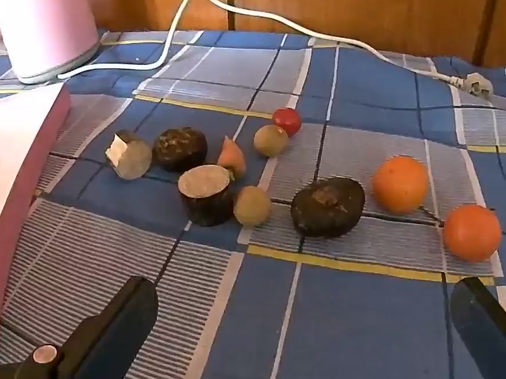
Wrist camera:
**Question:** Imagine walking toward the camera from a point far beyond both objects along its line of sight. Which would you reach first, the dark round fruit at 328,206 or the pink electric kettle?
**Answer:** the pink electric kettle

**Question:** Would a robot that believes the dark round fruit at 328,206 is further right than the pink electric kettle in this view be mistaken?
**Answer:** no

**Question:** In a horizontally flipped copy of this photo, is the pink electric kettle to the right or left of the red cherry tomato at 286,120?
**Answer:** right

**Question:** If the pink electric kettle were picked up and set down right beside the dark round fruit at 328,206, would it have moved mostly away from the camera or toward the camera?
**Answer:** toward the camera

